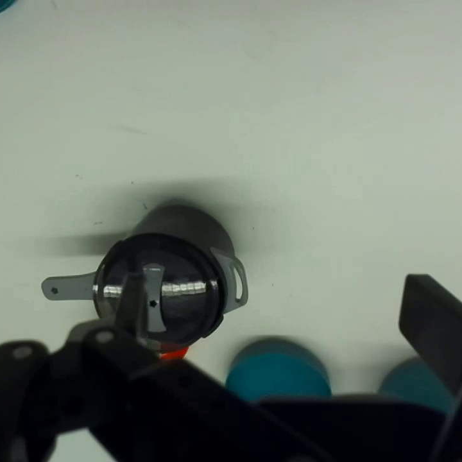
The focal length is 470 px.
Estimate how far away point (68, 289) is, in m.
0.455
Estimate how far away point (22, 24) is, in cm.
43.6
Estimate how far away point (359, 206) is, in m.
0.441
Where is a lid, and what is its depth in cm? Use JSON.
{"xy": [181, 273], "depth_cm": 40.2}
